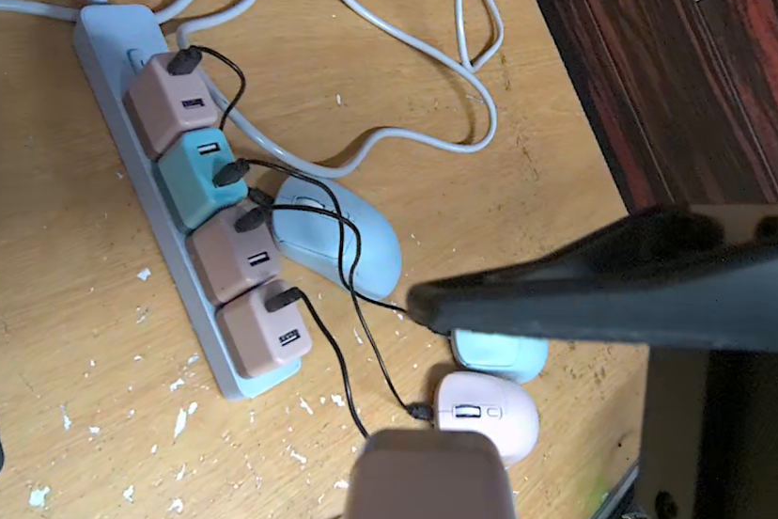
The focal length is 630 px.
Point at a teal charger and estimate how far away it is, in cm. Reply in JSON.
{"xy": [201, 152], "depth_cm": 33.2}
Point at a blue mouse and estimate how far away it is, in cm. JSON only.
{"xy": [302, 230], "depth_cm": 41.4}
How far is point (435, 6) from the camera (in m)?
0.628
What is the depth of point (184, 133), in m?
0.330
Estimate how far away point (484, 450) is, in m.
0.099
